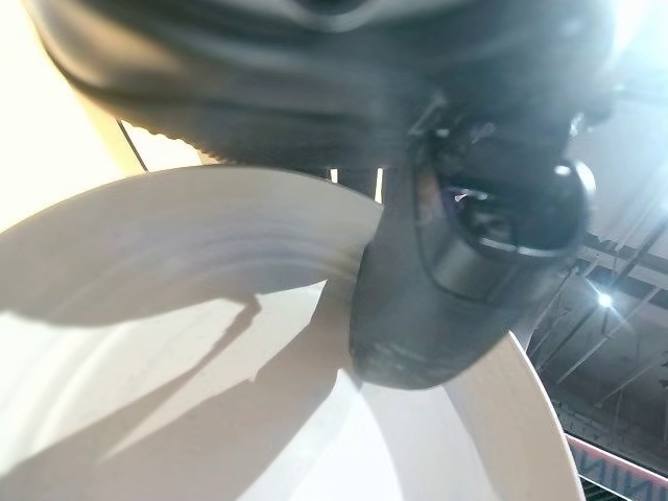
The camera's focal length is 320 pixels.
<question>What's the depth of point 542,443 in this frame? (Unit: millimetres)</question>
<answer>109</answer>
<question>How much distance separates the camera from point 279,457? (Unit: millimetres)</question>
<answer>88</answer>
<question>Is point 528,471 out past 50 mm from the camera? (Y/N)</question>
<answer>Y</answer>
